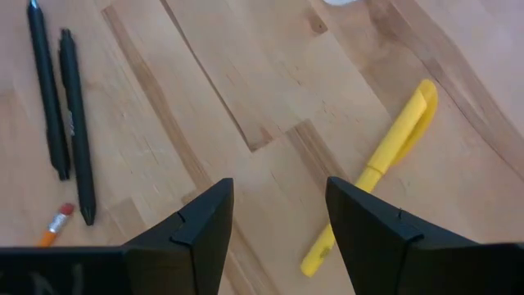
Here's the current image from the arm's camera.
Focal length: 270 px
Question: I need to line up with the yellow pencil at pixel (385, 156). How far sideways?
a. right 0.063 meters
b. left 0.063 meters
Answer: a. right 0.063 meters

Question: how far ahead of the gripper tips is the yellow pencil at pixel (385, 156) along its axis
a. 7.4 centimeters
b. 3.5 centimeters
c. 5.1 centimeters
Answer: c. 5.1 centimeters

